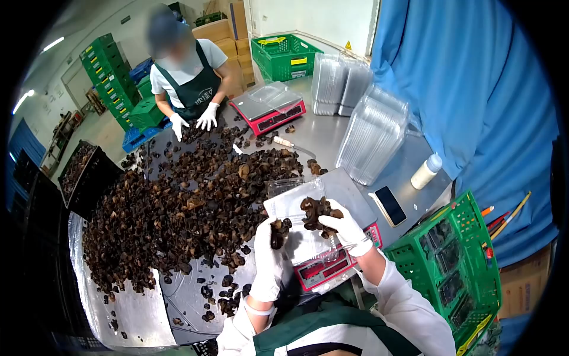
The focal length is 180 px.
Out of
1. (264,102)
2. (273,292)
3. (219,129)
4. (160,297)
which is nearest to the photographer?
(273,292)

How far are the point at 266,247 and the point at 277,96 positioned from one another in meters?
0.731

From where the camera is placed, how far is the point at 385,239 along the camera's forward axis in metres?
0.603

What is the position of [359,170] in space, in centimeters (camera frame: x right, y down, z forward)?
(27.2, -4.5, 63.6)

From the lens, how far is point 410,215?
0.615m

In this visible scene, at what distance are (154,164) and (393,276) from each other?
3.692 ft

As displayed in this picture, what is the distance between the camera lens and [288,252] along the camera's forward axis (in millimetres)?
490

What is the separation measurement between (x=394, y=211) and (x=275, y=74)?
1.126 meters

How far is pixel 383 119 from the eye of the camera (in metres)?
0.509

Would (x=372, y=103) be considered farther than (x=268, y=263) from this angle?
Yes

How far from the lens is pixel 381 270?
337mm

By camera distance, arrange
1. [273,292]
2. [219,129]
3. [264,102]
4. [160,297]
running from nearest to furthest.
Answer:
[273,292] < [160,297] < [264,102] < [219,129]

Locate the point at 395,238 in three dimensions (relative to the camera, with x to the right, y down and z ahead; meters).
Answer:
(0.430, 0.220, 0.597)

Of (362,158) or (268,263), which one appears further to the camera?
(362,158)

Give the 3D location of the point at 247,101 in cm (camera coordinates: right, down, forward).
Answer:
(-18.6, -39.6, 82.3)

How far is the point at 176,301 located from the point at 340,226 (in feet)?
2.134

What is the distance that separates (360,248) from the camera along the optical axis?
1.177 ft

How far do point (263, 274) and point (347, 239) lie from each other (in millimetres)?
195

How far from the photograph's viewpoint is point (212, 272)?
21.83 inches

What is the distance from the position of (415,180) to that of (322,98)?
578 mm

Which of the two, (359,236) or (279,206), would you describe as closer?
(359,236)

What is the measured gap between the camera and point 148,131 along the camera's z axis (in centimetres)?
193.7

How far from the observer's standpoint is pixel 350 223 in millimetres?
371
